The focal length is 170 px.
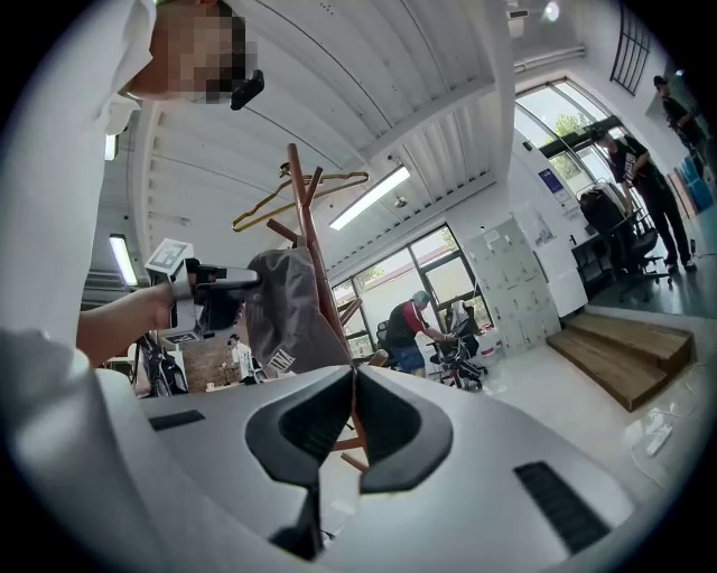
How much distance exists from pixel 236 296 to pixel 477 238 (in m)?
2.885

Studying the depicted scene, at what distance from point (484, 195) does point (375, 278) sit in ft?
9.427

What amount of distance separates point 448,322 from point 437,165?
2.394 meters

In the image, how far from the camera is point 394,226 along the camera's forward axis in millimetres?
3433

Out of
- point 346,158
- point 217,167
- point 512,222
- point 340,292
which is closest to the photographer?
point 217,167

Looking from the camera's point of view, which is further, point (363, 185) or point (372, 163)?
point (363, 185)

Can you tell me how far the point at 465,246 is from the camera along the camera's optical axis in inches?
91.62

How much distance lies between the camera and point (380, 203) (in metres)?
2.601

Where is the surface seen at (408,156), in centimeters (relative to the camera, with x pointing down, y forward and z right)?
(-160.7, 183.7, 62.8)

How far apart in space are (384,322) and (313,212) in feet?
8.153

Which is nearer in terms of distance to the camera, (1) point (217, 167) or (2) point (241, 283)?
(2) point (241, 283)

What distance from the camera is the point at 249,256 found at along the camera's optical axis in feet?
9.116

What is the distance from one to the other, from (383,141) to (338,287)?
3646 mm

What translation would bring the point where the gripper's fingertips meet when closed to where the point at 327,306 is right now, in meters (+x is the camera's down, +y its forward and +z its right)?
(-0.006, 0.211, -0.053)

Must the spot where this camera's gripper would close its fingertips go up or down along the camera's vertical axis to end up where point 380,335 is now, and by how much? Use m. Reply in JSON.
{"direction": "down", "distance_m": 1.072}

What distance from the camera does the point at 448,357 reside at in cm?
170.9

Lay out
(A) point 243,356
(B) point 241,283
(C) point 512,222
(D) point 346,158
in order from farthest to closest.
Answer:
(A) point 243,356 → (C) point 512,222 → (D) point 346,158 → (B) point 241,283

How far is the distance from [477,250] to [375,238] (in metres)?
2.089

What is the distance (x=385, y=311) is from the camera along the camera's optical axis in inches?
151.14

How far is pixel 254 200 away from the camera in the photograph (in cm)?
177.3

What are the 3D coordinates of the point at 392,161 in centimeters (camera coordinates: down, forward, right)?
(-152.0, 186.9, 42.3)

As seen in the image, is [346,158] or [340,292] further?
[340,292]

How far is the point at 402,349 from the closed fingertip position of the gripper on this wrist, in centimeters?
192.5

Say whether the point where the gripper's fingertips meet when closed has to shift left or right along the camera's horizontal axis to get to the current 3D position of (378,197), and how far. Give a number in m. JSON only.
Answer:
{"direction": "right", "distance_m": 0.233}

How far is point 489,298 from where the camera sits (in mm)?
2112

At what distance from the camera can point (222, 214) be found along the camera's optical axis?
1721 mm

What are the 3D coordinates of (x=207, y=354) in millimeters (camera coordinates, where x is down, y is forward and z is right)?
(1599, 2795, -3311)
